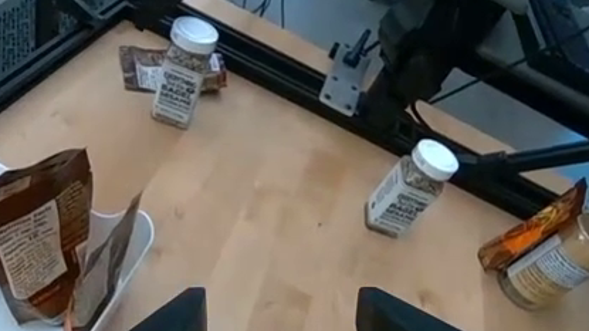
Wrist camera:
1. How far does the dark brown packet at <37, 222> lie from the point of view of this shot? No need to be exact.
10 in.
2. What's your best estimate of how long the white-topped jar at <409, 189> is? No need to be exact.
4 in.
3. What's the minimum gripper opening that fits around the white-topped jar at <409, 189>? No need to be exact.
2 in.
